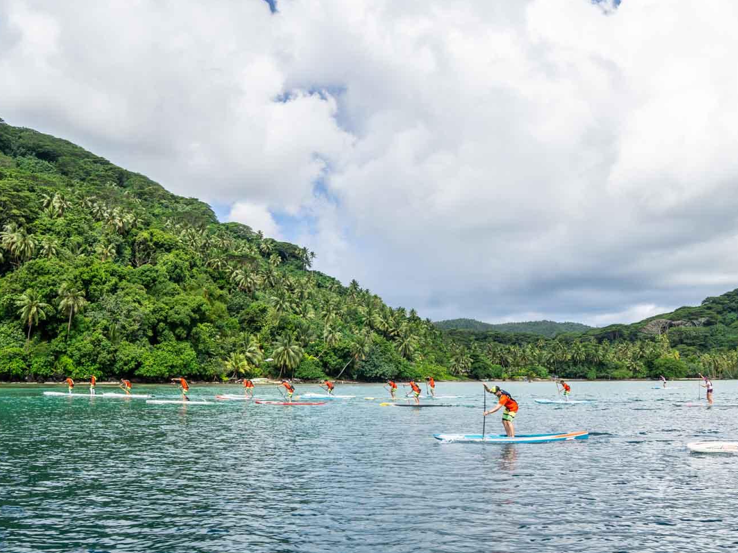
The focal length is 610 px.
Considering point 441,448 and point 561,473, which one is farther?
point 441,448

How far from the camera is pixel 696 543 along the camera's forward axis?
13619 millimetres

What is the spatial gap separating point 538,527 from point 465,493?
13.7 ft

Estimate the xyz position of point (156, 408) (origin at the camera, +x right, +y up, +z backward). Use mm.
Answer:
(-20030, -12577, -57647)

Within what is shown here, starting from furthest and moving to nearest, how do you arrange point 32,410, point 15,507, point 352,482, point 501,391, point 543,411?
point 543,411 → point 32,410 → point 501,391 → point 352,482 → point 15,507

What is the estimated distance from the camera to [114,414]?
49.0m

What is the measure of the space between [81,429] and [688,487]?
33.5m

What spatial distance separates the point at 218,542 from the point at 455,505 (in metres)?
6.90

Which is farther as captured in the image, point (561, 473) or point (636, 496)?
point (561, 473)

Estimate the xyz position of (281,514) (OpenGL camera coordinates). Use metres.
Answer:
(-2.40, -6.54, -16.51)

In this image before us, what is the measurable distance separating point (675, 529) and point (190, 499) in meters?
13.5

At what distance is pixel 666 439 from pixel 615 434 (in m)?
3.38

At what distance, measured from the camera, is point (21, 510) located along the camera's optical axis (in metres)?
16.8

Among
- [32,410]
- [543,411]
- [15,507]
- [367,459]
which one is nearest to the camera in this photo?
[15,507]

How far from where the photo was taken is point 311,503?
1780cm

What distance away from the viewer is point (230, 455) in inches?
1091

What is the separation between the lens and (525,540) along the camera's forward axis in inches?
544

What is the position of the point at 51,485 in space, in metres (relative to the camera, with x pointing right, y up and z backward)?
(-10.60, -7.03, -20.29)

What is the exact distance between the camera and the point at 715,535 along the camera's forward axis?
1423 cm

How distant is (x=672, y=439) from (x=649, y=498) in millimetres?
19037

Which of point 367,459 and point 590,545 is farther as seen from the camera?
point 367,459

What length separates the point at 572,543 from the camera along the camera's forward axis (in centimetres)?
1361

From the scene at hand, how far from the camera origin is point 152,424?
137ft
